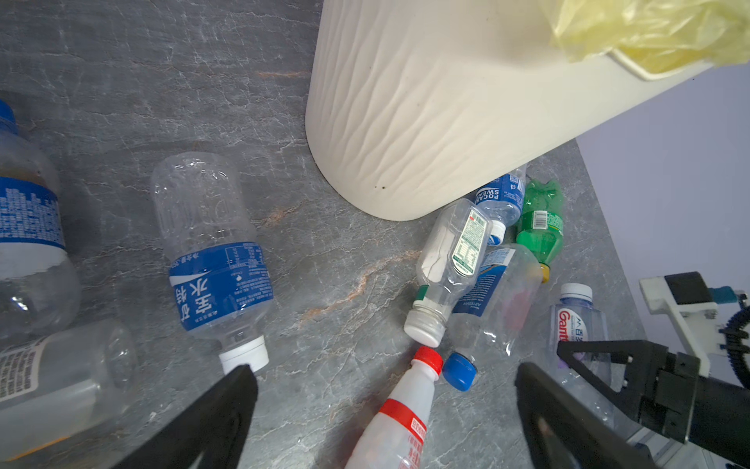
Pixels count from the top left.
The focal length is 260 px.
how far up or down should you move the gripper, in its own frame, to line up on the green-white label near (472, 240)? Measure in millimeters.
58 down
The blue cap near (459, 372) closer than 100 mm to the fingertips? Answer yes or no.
no
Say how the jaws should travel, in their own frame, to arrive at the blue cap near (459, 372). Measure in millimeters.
83 to the right; 153 down; 118 forward
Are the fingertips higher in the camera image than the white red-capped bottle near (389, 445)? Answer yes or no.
yes
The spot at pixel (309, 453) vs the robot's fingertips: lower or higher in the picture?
lower
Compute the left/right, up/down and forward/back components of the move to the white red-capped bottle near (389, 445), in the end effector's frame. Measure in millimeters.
9 to the right; 158 down; 59 forward
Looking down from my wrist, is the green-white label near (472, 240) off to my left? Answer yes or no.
no
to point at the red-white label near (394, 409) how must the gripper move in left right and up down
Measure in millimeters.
15 to the right; 154 down
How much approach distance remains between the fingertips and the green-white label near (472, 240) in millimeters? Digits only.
206
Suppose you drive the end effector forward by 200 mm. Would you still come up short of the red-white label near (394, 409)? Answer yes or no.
no
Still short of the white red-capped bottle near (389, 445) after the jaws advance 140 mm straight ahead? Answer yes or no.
no
